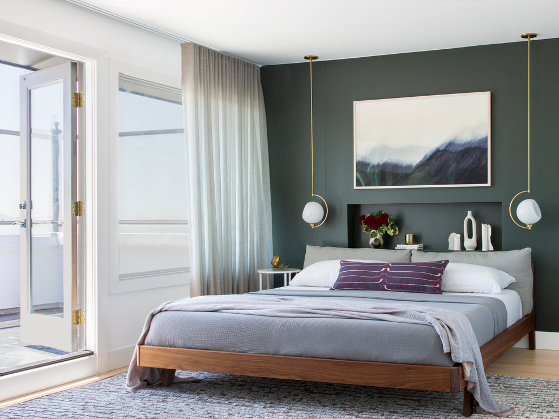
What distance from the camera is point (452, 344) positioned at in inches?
114

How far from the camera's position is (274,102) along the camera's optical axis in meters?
5.86

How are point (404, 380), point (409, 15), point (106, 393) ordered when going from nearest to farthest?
point (404, 380) < point (106, 393) < point (409, 15)

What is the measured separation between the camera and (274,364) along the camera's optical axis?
3.22 m

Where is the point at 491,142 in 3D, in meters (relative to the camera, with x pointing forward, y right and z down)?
(5.06, 1.80, -0.57)

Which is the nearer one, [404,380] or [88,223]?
[404,380]

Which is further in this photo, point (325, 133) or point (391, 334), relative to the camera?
point (325, 133)

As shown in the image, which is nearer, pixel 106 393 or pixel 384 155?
pixel 106 393

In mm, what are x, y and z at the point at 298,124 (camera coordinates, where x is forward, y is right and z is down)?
(5773, 186, -824)

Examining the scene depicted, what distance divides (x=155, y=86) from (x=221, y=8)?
954mm

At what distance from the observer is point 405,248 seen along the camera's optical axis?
5338 millimetres

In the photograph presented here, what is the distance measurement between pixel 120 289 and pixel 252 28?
2.20 meters

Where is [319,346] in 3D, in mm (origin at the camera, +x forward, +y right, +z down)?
(3151, 209, 725)

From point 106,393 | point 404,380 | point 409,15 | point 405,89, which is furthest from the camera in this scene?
point 405,89

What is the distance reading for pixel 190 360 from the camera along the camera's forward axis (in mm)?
3438

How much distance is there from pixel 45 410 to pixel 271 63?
3.72 m

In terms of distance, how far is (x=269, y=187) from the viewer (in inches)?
228

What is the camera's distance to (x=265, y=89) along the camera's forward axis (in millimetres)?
5868

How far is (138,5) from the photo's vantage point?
4.04 m

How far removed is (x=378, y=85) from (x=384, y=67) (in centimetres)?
17

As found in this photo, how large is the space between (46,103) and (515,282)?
12.6ft

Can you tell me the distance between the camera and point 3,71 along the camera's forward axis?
6.30 metres

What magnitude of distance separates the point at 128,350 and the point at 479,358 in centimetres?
254
